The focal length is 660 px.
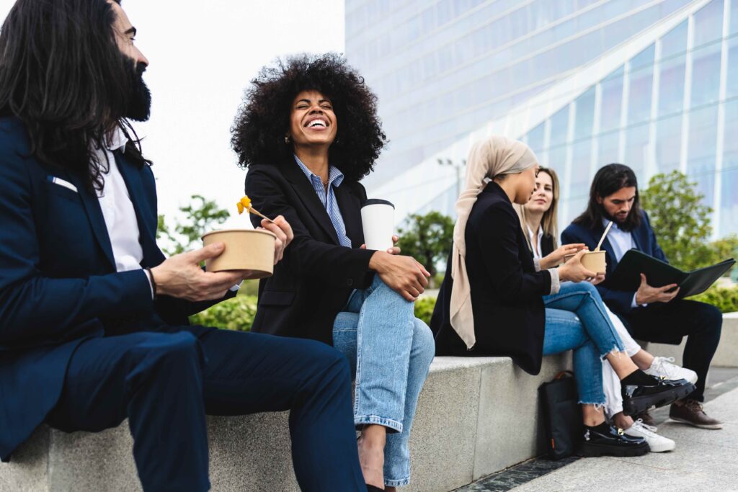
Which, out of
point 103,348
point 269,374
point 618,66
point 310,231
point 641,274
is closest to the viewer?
point 103,348

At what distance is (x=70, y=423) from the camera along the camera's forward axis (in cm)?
152

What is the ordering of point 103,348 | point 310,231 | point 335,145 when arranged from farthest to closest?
point 335,145 → point 310,231 → point 103,348

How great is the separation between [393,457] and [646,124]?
992 inches

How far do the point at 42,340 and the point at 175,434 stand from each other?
0.42 m

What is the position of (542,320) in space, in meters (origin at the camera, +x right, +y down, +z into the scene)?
(0.88, 0.38, 3.37)

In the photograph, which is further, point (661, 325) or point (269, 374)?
point (661, 325)

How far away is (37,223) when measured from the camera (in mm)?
1590

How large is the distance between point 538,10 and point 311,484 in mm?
34721

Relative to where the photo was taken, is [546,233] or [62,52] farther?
[546,233]

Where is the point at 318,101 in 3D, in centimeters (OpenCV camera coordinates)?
(-23, -67, 304)

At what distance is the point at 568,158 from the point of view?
27.4 m

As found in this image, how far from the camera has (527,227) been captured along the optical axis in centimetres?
424

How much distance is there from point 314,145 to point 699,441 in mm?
2749

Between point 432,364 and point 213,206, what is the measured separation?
30.2ft

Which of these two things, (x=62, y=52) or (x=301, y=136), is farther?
(x=301, y=136)

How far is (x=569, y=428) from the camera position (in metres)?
3.52

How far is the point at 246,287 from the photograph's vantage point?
44.5ft

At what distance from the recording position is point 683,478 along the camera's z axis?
3.03 metres

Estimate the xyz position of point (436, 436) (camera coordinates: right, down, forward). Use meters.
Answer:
(0.30, 0.84, 2.91)

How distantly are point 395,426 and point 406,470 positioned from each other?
197 mm

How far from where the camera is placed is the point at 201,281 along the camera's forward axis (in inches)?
65.2

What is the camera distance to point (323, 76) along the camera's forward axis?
10.2ft
